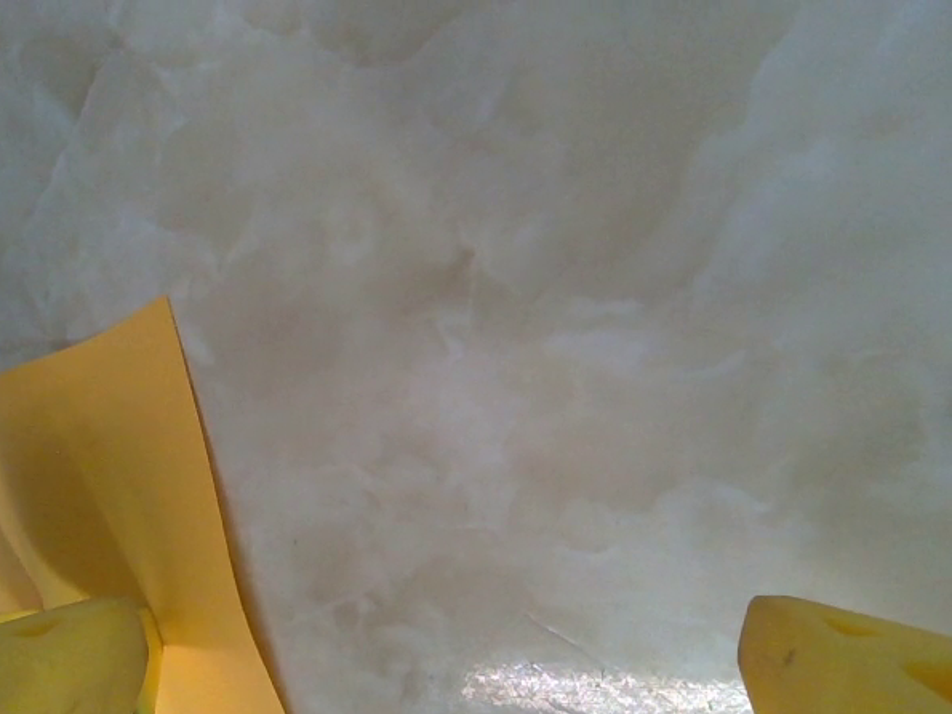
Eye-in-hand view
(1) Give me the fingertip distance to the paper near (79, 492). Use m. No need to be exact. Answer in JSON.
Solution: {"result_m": 0.18}
